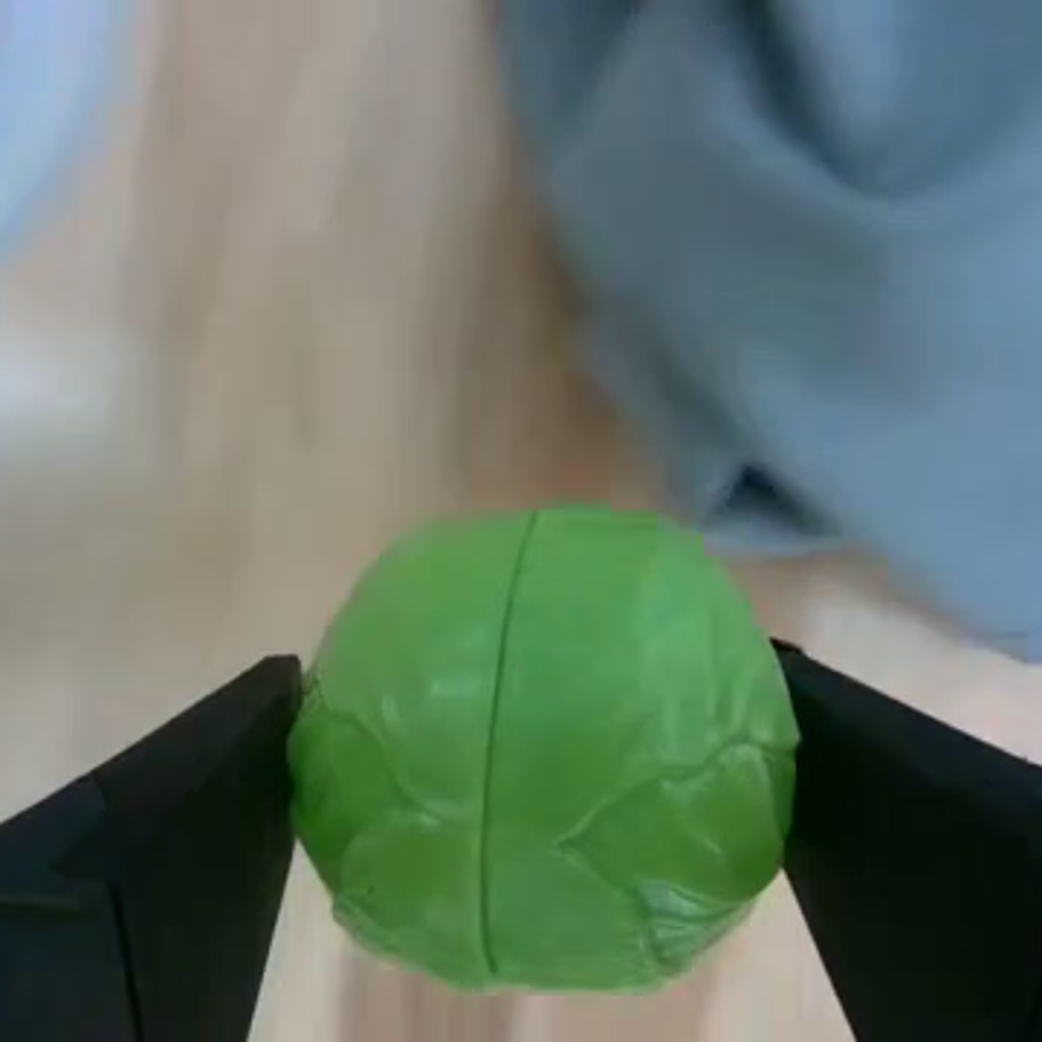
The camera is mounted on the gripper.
Prompt: What width must the gripper clear to close on the green ball at column 545, row 739 in inches? Just the number.
Response: 2

Prompt: How far away does the green ball at column 545, row 739 sit from the point where this was shot in inches? Just the number.
Response: 3

